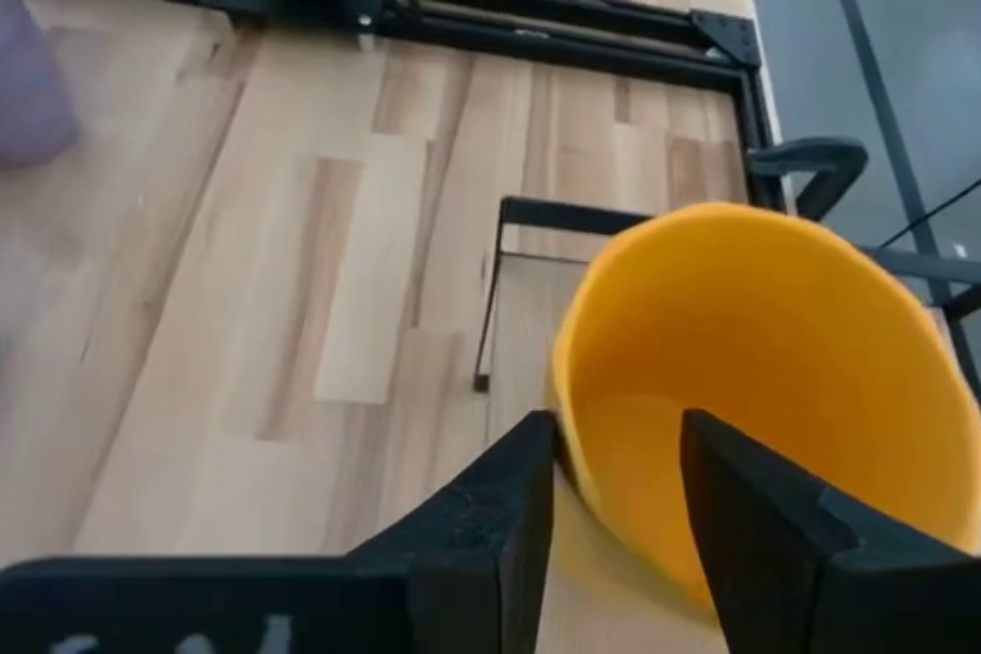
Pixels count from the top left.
Prompt: The gripper tips — how far from the ribbed purple mug seen at (x=33, y=117)?
Response: 42.4 centimetres

Prompt: Need the vertical delta between the gripper's pointing axis and the orange-yellow mug seen at (x=736, y=318) in tool coordinates.
Response: 0.4 centimetres up

Prompt: Operator check: the orange-yellow mug seen at (x=736, y=318) left or right of TCP?
Response: right

Prompt: If the end effector travels 10 centimetres straight along where it's pointed, does it stop short of the orange-yellow mug seen at (x=736, y=318)? Return a boolean.
Response: false

